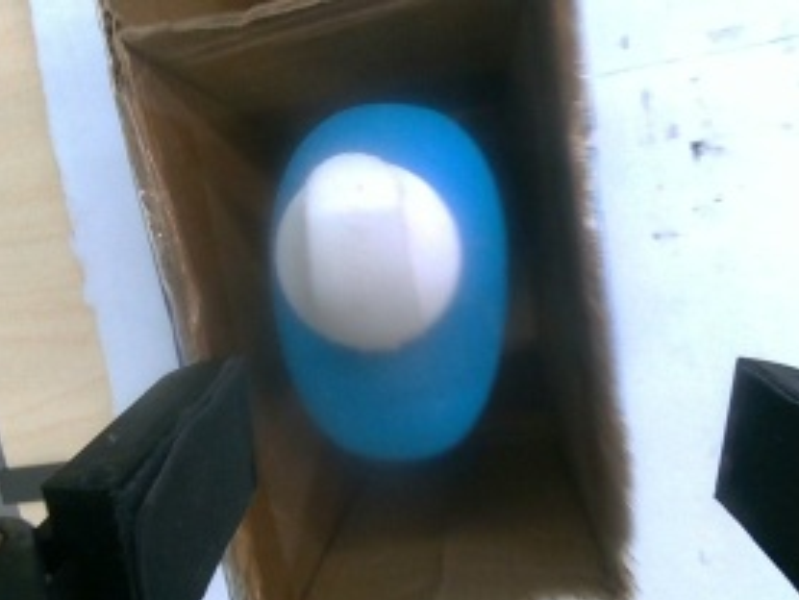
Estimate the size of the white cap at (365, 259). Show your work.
Physical span ~ 3.2 cm
Edges: (316, 331), (421, 179)
Span in pixels = sqrt((421 - 316)**2 + (331 - 179)**2) = 185 px
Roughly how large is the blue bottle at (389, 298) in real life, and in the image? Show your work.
Physical span ~ 7.9 cm
Edges: (389, 105), (389, 460)
Span in pixels = 460 - 105 = 355 px
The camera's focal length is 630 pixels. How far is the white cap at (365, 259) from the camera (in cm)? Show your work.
Distance from the camera = focal length * physical span / span in pixels = 630 * 3.2 / 185 = 10.9 cm
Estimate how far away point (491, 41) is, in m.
0.18
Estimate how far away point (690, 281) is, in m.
0.29
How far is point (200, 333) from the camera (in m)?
0.15
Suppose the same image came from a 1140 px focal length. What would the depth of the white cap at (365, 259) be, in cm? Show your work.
Distance from the camera = focal length * physical span / span in pixels = 1140 * 3.2 / 185 = 19.7 cm
